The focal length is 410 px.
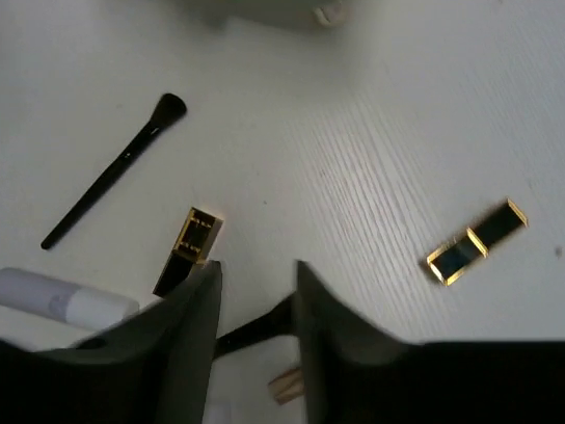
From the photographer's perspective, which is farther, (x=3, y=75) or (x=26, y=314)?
(x=3, y=75)

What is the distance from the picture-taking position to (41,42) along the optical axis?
374mm

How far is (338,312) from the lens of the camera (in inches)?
3.82

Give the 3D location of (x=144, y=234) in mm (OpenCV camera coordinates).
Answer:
(-116, 19, 339)

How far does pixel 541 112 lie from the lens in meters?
0.320

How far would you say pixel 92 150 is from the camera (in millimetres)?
354

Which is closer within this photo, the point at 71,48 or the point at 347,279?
the point at 347,279

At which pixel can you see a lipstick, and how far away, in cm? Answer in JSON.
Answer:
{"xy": [188, 248], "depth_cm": 31.3}

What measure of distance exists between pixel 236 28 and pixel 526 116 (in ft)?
0.813

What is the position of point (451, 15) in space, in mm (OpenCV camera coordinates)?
(138, -161, 338)

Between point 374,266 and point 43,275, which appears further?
point 43,275

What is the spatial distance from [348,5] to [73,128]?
26.2 centimetres

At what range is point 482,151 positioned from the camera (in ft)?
1.053

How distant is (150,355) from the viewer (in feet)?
0.225

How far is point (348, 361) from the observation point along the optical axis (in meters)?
0.062

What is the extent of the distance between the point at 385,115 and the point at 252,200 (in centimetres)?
12.7

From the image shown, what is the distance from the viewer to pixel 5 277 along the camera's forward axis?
12.63 inches

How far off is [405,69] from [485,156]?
0.095 metres
